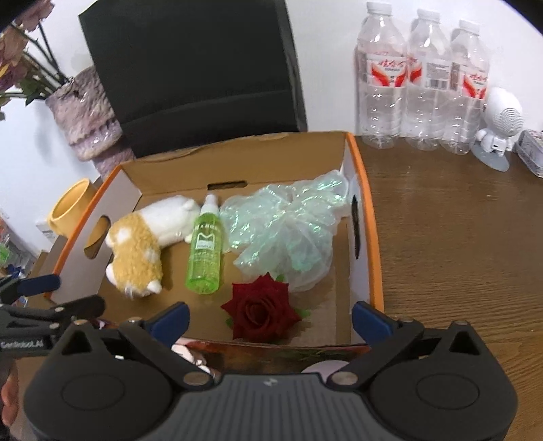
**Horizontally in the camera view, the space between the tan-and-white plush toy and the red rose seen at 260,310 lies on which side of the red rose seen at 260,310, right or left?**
Left.

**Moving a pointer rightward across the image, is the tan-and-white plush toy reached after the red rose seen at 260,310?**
No.

